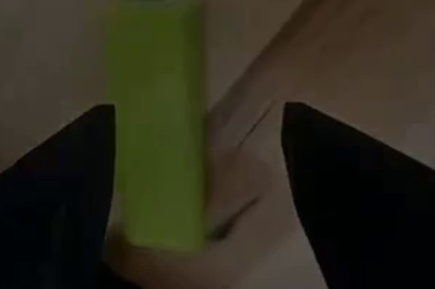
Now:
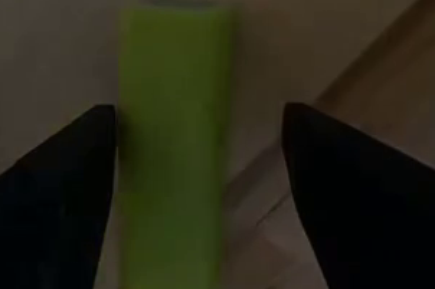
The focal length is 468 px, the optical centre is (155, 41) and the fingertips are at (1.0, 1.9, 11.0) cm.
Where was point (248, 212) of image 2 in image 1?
[233, 130]
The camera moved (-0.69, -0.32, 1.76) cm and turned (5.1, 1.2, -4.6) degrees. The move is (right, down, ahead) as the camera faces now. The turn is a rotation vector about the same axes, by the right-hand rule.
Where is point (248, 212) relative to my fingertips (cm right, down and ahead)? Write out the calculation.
Same point in image 1: (233, 130)
Lens distortion: small
With the camera's turn undone = (233, 130) rotated by (-5.1, -1.2, 4.6) degrees = (215, 179)
Shift in x = 215 - 248 = -33 px
Pixels from centre = 215 - 155 = 60 px
Depth = (focal length * move right - pixels from centre * move ahead) / shift = (468 * (-0.69) - 60 * 1.76) / (-33) = (-322.92 - 105.6) / (-33) = -428.52 / (-33) = 13.0 cm
Right of the camera = (x - centre x) * depth / focal length = (248 - 155) * 13.0 / 468 = 2.6 cm
Down from the camera = (y - centre y) * depth / focal length = (212 - 41) * 13.0 / 468 = 4.8 cm
Offset = (right, down, depth) - fingertips = (2.6, 4.8, 13.0) - (1.0, 1.9, 11.0) = (1.6, 2.9, 2.0) cm
Is that point where the fingertips would close? no
